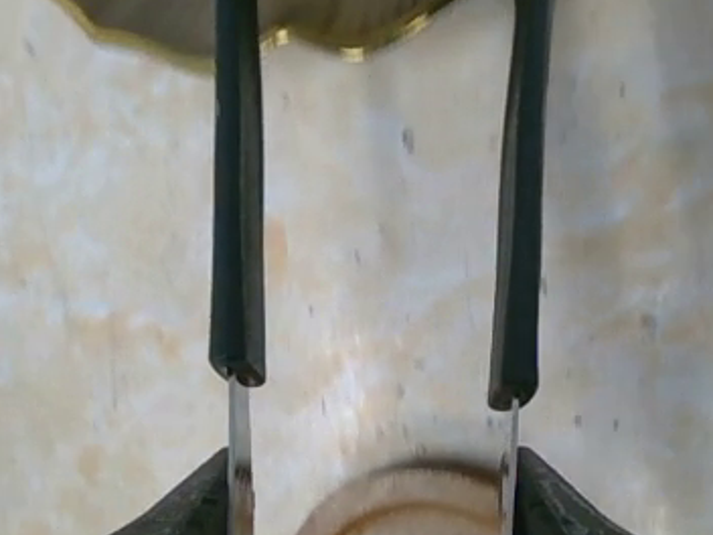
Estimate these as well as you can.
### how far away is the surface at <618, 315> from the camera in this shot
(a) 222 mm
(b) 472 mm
(a)

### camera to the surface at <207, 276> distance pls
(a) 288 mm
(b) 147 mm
(a)

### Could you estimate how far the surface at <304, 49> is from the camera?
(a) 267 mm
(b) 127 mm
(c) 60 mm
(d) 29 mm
(a)

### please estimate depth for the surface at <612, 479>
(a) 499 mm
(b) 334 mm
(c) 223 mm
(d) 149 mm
(c)

